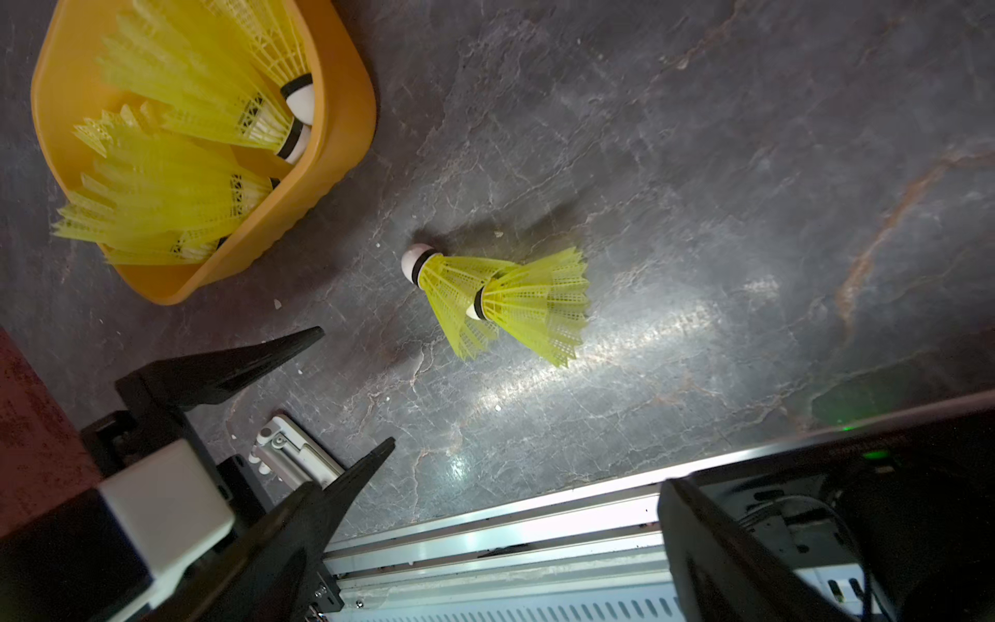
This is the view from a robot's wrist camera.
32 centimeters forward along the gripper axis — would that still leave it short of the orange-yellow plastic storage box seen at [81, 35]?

no

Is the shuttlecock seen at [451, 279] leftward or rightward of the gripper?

left

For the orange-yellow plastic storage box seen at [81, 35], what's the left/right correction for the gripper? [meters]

0.263 meters to the left

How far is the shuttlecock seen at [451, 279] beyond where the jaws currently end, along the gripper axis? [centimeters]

13.7 centimeters

